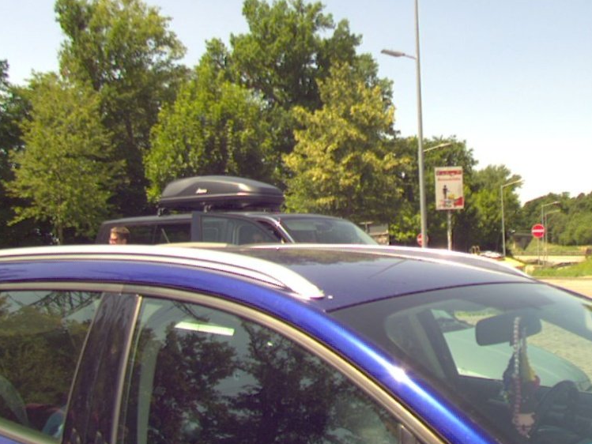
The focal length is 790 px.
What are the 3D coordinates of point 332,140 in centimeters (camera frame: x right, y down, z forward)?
(114, -245, 2435)

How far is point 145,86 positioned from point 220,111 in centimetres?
1716

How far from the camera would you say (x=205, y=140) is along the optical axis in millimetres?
34259

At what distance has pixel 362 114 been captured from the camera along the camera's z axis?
24487 millimetres

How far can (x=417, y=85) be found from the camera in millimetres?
27245

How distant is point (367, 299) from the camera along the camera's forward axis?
8.23ft

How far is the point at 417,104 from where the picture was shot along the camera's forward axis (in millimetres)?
27232

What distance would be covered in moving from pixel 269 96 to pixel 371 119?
4928 cm

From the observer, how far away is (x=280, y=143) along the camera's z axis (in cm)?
6902

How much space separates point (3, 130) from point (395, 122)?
75.7ft

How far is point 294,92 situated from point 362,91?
47.2 metres

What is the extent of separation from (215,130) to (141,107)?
1641 centimetres

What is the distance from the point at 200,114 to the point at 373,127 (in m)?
11.8

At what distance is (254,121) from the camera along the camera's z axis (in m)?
36.1

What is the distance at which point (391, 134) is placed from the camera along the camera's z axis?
2444 cm

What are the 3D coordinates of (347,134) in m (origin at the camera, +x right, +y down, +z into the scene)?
(1.55, -2.54, 23.73)

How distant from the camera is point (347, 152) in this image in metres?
24.4

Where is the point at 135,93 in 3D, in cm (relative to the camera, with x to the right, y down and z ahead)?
(-1050, -819, 5200)

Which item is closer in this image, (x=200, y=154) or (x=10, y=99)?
(x=200, y=154)

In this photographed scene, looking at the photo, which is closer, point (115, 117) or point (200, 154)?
point (200, 154)
